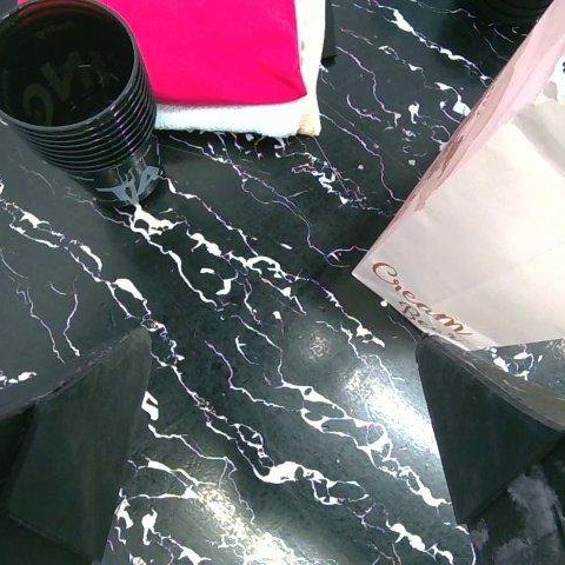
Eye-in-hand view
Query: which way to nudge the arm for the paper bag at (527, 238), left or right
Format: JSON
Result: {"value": "right"}
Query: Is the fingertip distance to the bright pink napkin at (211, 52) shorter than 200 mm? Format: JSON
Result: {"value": false}
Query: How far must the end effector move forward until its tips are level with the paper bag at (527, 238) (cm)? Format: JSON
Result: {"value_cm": 7.1}
